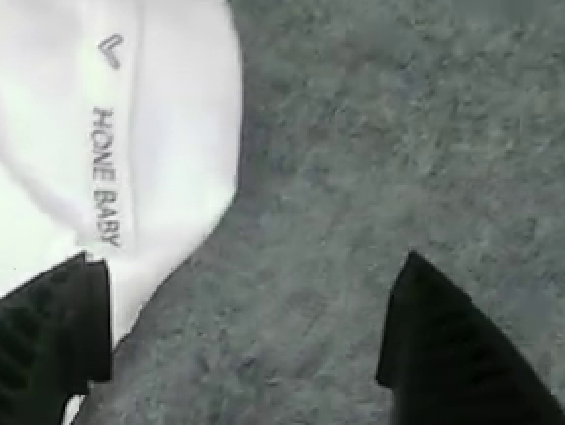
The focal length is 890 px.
1. What's the distance from my viewpoint to the spot at 455,136?
196 millimeters
2. Depth of the spot at 317,26 from the viewer?
182 millimeters
3. the depth at the spot at 363,156?
193 millimeters
4. What is the distance between the camera and the spot at 361,30?
184 millimeters
5. Under 250 millimeters from the camera, the spot at 430,97? Yes or no?
yes
